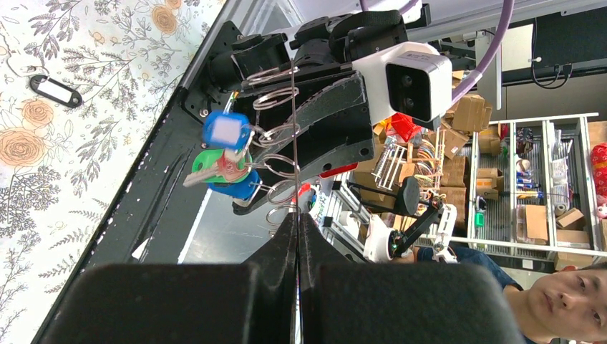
Query: What's the z-distance of the spot at 519,206 from the camera? In feet, please. Digits only.
Result: 11.5
Query: The spot at 153,154 or the spot at 562,167, farther from camera?
Result: spot at 562,167
Query: Judging from the image, how far is the spot at 153,154 from the spot at 519,206? In feet, please. Digits only.
Result: 13.4
Query: From this vantage point, how far off is the spot at 574,159? In feet, please. Digits only.
Result: 11.7
Query: How far back from the lens is the spot at 497,92? In feet, please. Digits only.
Result: 3.0
Query: How much further from the camera does the spot at 519,271 appear to be than the spot at 219,163? In feet, please. Digits only.
Result: 10.3
Query: How far is the spot at 562,167 from the spot at 519,271? In feet, please. Digits only.
Result: 4.3
